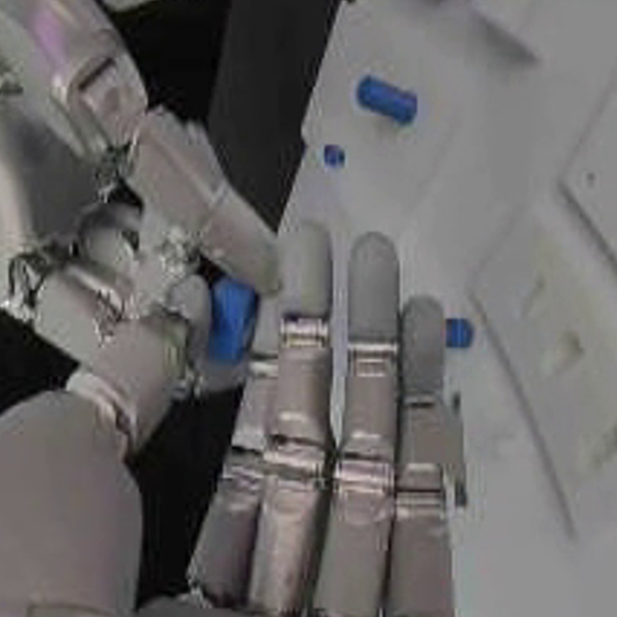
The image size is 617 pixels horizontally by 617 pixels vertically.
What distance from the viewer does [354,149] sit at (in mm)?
302

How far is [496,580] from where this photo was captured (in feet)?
0.634

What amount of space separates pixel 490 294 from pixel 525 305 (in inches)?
0.86

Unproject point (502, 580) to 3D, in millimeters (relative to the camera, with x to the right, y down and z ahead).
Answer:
(114, 109, 190)

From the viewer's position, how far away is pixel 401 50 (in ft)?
0.833

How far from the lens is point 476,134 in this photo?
0.211 m

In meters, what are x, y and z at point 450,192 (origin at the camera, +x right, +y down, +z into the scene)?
(0.084, -0.053, 0.229)

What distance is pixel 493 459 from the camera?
20.4 centimetres

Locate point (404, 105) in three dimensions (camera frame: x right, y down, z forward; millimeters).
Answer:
(61, -96, 234)

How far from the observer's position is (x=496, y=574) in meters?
0.194

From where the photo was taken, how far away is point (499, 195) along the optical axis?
0.200 metres

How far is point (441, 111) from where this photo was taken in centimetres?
22.9

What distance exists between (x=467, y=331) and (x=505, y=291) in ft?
0.096

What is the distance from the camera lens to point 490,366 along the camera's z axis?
0.209 metres
